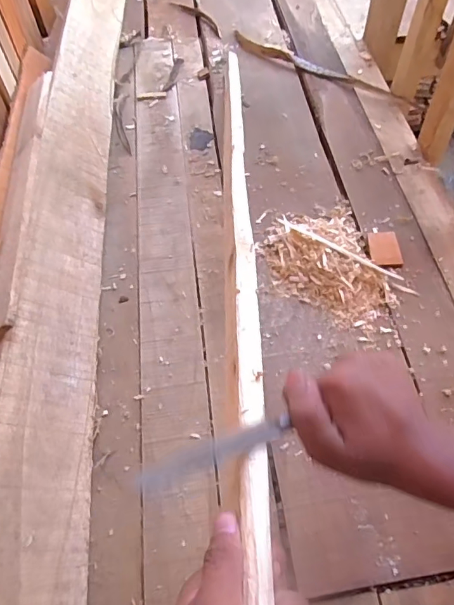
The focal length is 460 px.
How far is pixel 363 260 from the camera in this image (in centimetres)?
66.8

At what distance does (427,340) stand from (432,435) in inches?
13.19

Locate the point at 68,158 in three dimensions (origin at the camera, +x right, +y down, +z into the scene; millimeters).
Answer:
(-260, -235, 752)

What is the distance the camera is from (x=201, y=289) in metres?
0.682

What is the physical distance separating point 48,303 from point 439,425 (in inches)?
18.84

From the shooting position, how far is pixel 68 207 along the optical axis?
2.300 ft

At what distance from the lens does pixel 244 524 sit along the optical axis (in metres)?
0.261

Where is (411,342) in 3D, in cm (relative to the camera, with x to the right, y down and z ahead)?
(24.7, 5.4, 61.5)

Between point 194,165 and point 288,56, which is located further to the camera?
point 288,56

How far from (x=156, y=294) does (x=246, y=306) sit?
31.2cm

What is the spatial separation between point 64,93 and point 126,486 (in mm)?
680

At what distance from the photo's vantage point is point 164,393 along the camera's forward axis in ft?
1.938

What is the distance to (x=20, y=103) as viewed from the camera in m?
0.817

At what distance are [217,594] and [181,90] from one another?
0.940 metres

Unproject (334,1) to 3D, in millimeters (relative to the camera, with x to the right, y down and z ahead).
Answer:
(270, -757, 1157)

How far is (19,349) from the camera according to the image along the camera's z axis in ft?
1.772

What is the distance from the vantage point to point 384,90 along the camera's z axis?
36.66 inches

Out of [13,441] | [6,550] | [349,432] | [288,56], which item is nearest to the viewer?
[349,432]

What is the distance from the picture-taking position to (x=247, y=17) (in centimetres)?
110.7

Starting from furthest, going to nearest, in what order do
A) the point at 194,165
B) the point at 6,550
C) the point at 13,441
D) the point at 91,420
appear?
the point at 194,165 > the point at 91,420 > the point at 13,441 > the point at 6,550

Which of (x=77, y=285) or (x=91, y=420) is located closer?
(x=91, y=420)

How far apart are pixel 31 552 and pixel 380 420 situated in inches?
14.20

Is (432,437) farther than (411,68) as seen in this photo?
No
